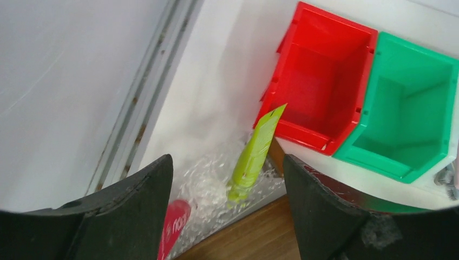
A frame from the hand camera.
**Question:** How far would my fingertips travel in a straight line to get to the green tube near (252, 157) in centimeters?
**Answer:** Something like 9.5 centimetres.

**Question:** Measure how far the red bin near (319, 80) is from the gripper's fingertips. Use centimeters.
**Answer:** The gap is 29.1 centimetres.

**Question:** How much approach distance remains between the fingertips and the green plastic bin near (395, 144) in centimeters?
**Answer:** Approx. 13.3 centimetres.

